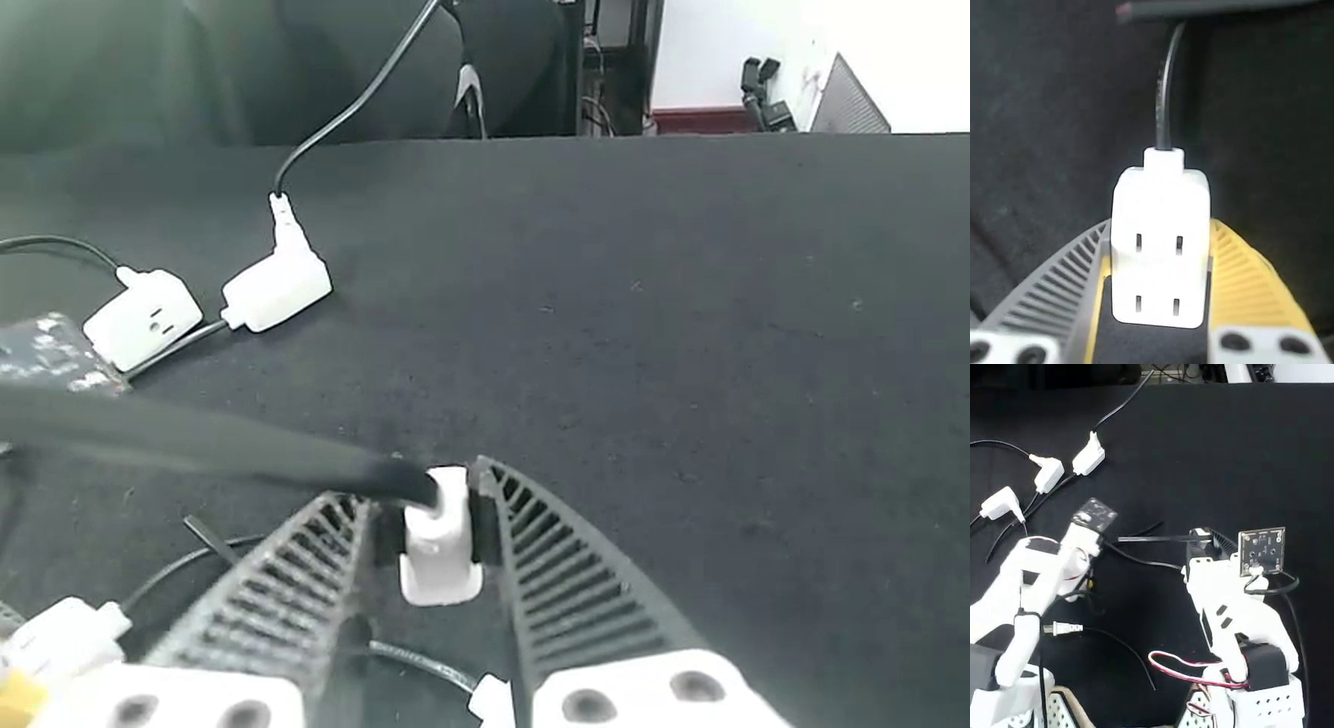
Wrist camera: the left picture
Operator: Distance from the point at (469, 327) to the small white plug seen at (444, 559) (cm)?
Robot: 21.4
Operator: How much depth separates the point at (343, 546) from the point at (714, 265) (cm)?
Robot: 23.4
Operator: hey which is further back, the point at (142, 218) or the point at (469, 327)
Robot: point at (142, 218)
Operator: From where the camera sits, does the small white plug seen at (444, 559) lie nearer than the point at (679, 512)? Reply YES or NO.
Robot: YES.
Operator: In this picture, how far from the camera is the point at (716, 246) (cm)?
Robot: 34.4
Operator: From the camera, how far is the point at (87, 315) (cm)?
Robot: 36.7
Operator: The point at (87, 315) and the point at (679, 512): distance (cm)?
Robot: 31.4
